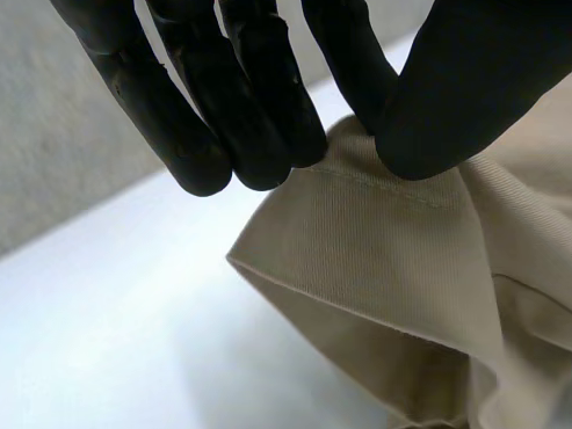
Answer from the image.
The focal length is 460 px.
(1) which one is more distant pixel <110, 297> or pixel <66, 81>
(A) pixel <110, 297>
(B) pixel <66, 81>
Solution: B
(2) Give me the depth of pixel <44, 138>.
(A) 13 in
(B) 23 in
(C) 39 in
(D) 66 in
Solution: B
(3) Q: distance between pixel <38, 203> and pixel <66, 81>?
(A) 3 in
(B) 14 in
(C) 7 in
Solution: C
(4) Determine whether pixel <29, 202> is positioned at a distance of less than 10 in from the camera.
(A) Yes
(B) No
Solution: B
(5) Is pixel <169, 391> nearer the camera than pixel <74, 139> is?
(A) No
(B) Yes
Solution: B
